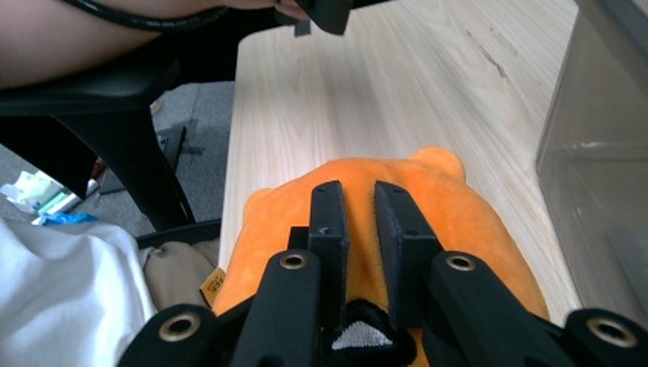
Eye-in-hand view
In camera coordinates, the point at (624, 40) has a depth of 12.2 centimeters.
The actual distance between the point at (223, 165) and the point at (453, 227) is close to 127.4 centimeters.
Comparing the point at (223, 165) and the point at (547, 68), the smaller distance from the camera belongs to the point at (547, 68).
The 3D distance between the point at (272, 297) and the point at (547, 68) comes to 34.6 centimeters.
The distance between the lens and the point at (453, 227) is 9.6 centimeters.
The point at (35, 90) and the point at (272, 297) differ in depth, and the closer of them is the point at (272, 297).
Measured from the camera, the point at (100, 323) is 26.5 centimeters away.
